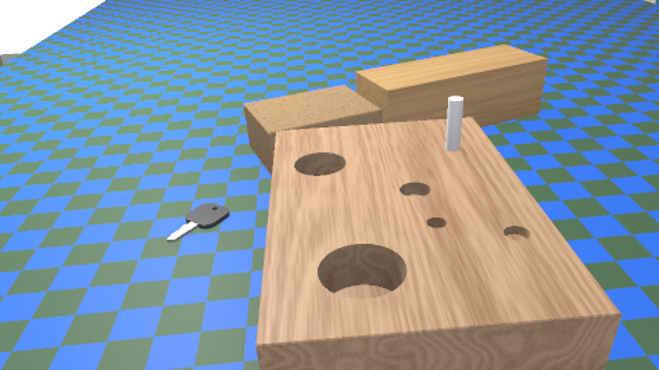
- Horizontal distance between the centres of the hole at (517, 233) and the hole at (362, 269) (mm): 71
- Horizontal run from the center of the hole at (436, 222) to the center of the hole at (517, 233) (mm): 35
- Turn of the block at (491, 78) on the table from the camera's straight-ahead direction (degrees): 69
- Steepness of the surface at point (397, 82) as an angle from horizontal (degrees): 2
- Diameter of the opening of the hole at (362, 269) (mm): 36
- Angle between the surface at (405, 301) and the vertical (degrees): 90
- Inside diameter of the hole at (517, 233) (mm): 11
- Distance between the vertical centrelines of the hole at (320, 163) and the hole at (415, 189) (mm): 60
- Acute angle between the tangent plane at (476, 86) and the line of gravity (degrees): 0
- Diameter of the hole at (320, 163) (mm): 29
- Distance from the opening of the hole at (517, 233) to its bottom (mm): 4
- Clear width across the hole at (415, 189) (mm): 16
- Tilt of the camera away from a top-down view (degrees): 61
